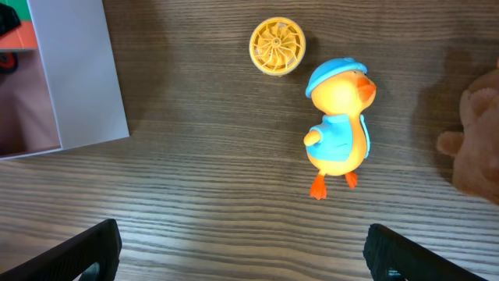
Query: If this photo were flipped left-to-right, would the brown plush appear to the left or right of the duck?
A. left
B. right
Result: A
Query: Suppose someone exchanges the positions of the duck and the brown plush; where would the duck sit relative to the brown plush in the photo, left or right?
A. right
B. left
Result: A
Query: If objects in the photo were listed from top to bottom, which of the duck or the brown plush would come earlier?
A. the duck
B. the brown plush
Result: A
